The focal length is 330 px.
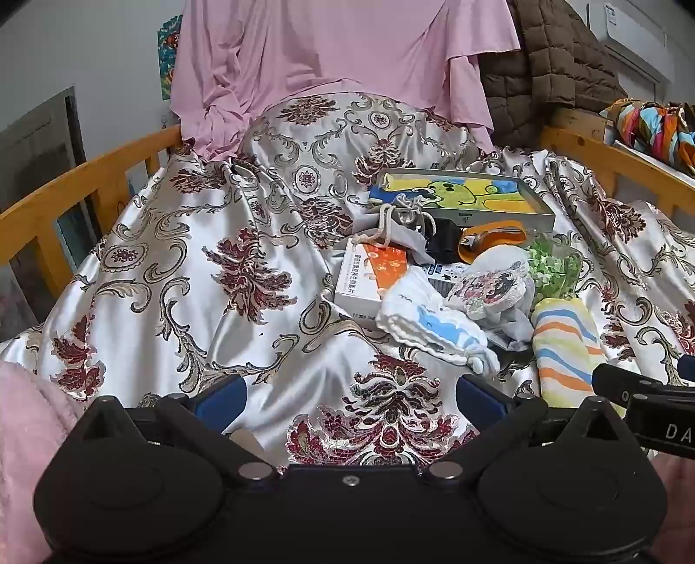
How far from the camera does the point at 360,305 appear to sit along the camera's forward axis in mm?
328

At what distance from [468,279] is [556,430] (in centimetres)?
28.4

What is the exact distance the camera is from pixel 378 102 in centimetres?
80.6

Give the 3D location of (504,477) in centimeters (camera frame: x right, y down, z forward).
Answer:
(3.0, 3.5, 5.2)

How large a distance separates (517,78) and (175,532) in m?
1.165

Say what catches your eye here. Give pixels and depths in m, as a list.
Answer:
- orange-and-white box (369, 278): 0.354 m
- grey drawstring pouch (400, 221): 0.415 m
- metal tray (534, 204): 0.606 m
- satin floral bedspread (243, 269): 0.343 m
- striped towel (565, 347): 0.262 m

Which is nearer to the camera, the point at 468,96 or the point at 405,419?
the point at 405,419

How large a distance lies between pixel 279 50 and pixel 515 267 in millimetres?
1160

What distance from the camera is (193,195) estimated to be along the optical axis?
47.2 centimetres

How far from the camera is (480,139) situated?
83.8 cm

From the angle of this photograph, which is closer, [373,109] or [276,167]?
[276,167]

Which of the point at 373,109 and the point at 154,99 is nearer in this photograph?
the point at 373,109

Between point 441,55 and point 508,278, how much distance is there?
41.17 inches

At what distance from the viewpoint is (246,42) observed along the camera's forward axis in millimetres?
863

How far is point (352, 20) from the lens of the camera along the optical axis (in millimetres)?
863

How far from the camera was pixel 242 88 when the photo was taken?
0.923 m

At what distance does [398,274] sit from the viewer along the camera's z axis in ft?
1.212

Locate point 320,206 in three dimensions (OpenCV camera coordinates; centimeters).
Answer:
(-5.9, -17.7, 60.1)
